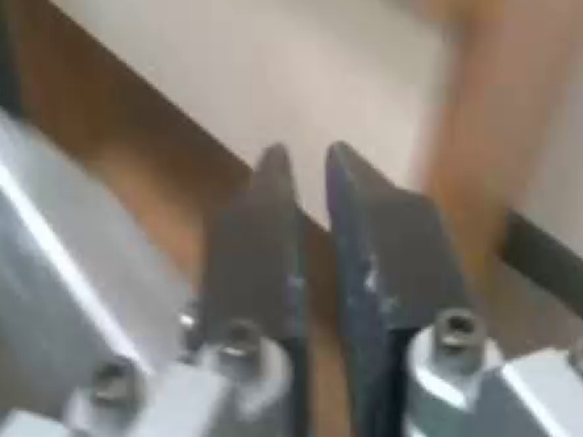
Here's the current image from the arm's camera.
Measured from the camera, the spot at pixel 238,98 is 38.9 centimetres away.
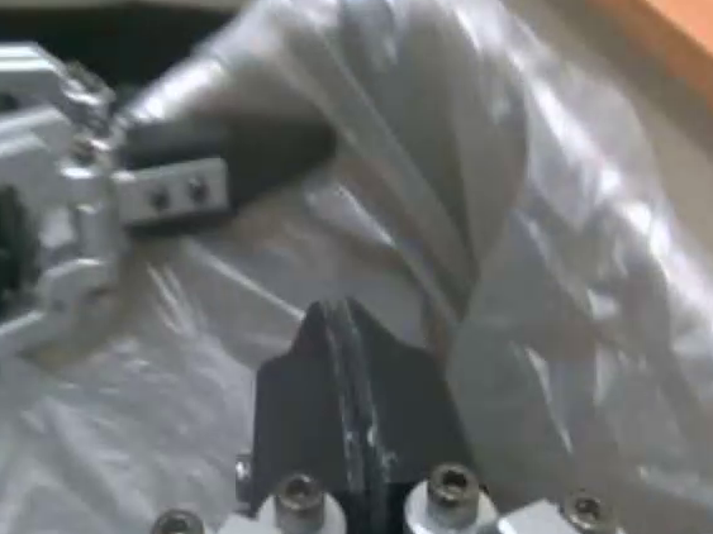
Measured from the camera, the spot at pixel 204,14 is 46.9 centimetres away.
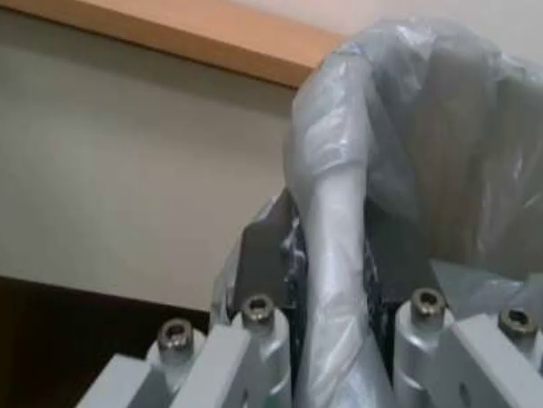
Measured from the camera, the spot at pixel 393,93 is 14.9 centimetres away.
